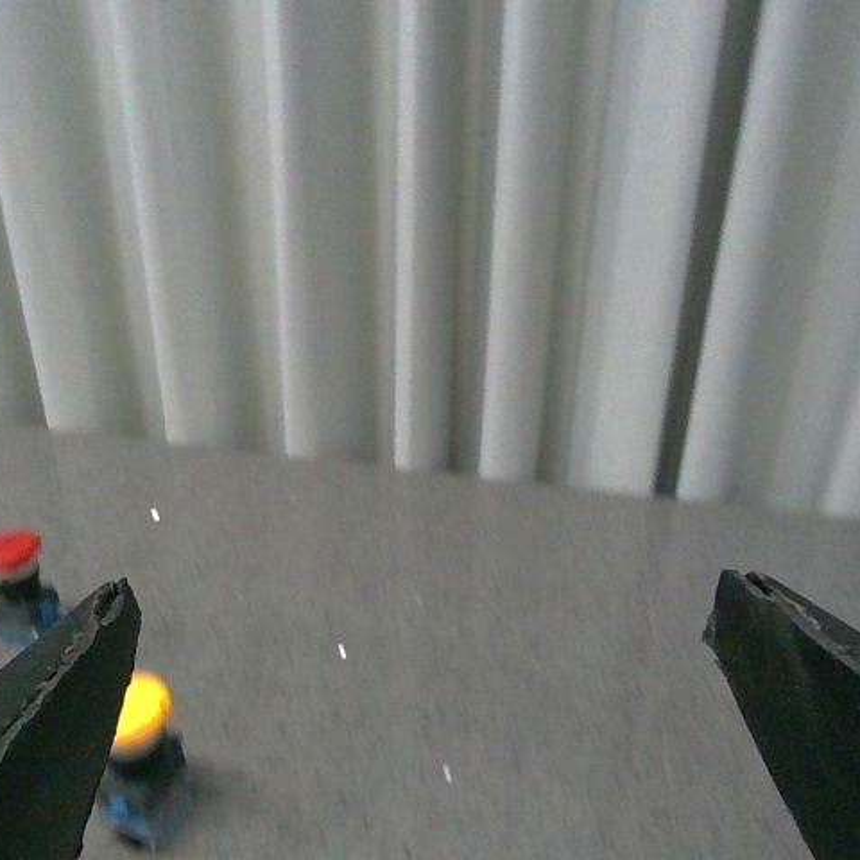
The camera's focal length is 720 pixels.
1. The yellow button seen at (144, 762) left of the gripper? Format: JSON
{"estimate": true}
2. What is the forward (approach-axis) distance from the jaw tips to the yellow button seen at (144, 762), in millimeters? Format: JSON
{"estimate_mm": 116}
